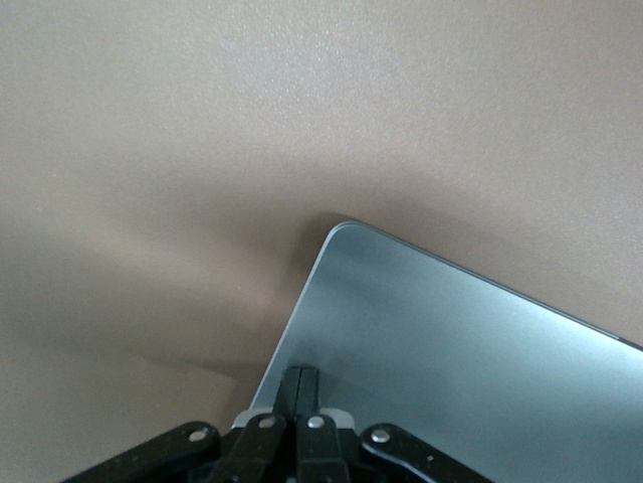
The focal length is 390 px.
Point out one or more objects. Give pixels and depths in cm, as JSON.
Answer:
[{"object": "lid", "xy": [452, 343], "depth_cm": 15.6}]

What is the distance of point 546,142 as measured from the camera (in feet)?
0.467

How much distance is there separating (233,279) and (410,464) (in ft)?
0.306

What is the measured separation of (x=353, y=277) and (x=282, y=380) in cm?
4.8

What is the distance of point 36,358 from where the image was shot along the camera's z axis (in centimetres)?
16.7

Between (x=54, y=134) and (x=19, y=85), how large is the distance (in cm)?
2.0

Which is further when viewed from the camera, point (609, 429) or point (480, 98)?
point (609, 429)

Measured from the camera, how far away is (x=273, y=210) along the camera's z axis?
15.0 centimetres

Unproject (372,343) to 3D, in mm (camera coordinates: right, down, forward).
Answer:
(19, 39, 157)

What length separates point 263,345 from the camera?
164 millimetres

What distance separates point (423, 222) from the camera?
0.493 feet

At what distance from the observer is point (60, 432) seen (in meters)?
0.176

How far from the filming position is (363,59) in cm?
13.6

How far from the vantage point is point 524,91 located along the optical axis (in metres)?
0.138

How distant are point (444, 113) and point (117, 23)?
0.119m

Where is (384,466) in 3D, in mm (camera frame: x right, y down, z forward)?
(16, 58, 101)

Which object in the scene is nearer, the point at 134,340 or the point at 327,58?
the point at 327,58
